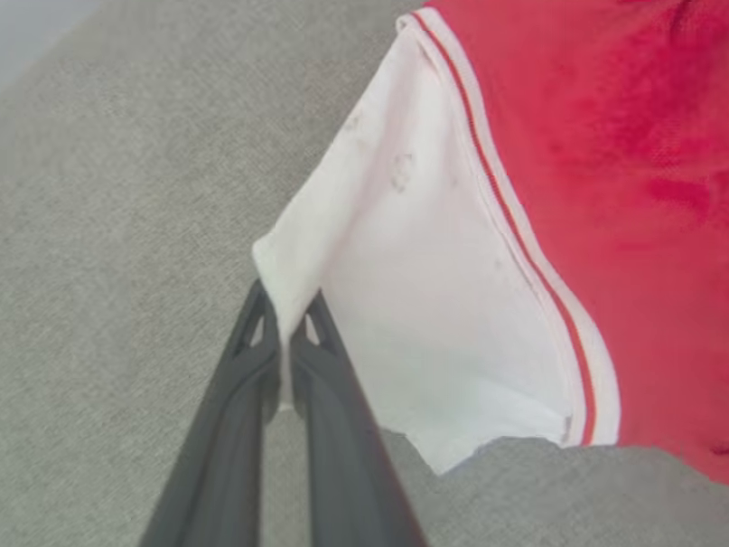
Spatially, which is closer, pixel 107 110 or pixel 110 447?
pixel 110 447

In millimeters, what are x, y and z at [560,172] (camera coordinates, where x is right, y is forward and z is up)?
(83, 197, 43)

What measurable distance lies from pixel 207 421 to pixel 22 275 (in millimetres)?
223

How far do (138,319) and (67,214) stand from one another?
74 mm

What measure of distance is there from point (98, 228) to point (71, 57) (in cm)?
11.6

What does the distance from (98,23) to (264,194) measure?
0.161 meters

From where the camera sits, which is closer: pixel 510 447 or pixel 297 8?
pixel 510 447

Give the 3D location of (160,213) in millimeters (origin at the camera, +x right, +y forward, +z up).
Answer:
(-106, 216, 31)

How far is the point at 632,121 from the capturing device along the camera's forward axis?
8.02 inches

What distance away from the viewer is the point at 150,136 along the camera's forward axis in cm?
22.3

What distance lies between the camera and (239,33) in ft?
0.756

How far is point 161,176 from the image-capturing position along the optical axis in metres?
0.219

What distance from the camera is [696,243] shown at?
186 mm

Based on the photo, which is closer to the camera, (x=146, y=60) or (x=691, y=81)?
(x=691, y=81)

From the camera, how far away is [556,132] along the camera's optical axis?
204 millimetres

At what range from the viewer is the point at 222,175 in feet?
0.715

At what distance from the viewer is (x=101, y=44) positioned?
0.237 metres

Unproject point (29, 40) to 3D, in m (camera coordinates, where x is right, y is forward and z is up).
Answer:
(-0.313, 0.358, 0.220)

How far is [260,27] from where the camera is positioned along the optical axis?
230mm

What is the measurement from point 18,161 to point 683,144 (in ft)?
1.104

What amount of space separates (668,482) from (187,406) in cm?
21.9
